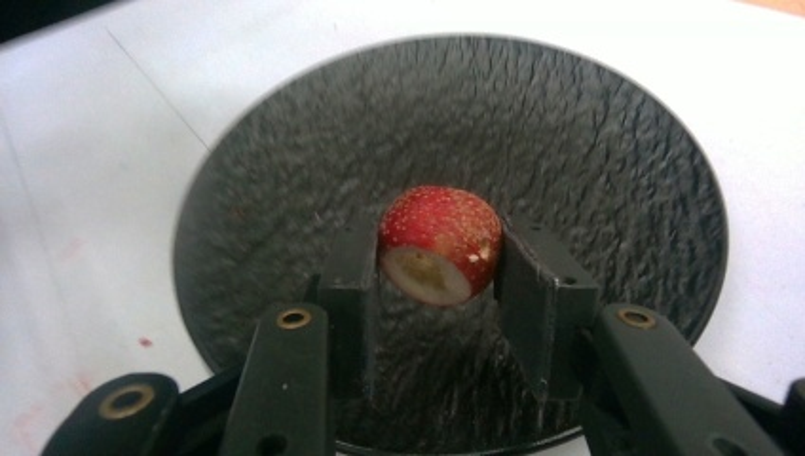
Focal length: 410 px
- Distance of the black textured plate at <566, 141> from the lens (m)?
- 0.181 meters
